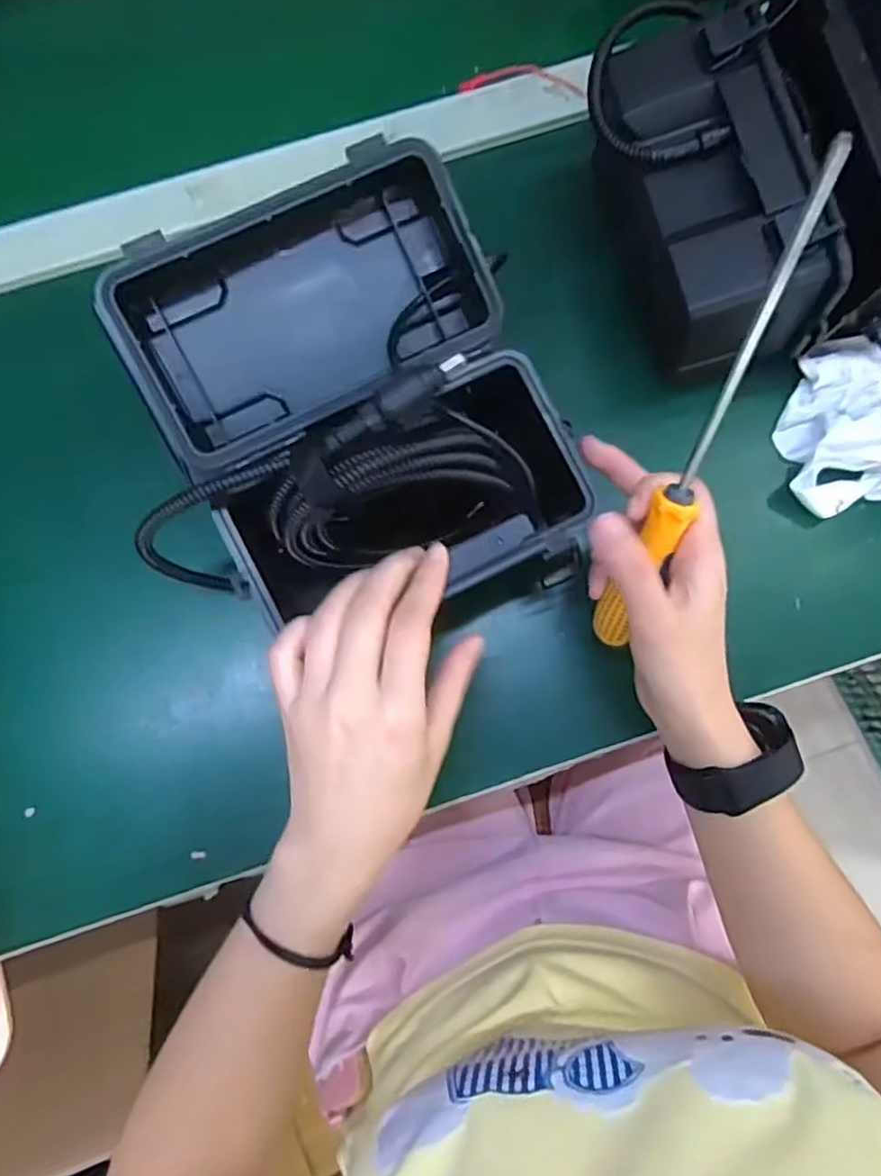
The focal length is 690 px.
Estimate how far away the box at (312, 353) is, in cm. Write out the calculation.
Edges: (349, 153), (548, 587)
Actual size: about 24.6 cm
Size in the image = sqrt((548 - 349)^2 + (587 - 153)^2) = 477 px
Depth = focal length * actual size / size in the image = 690 * 24.6 / 477 = 35.6 cm
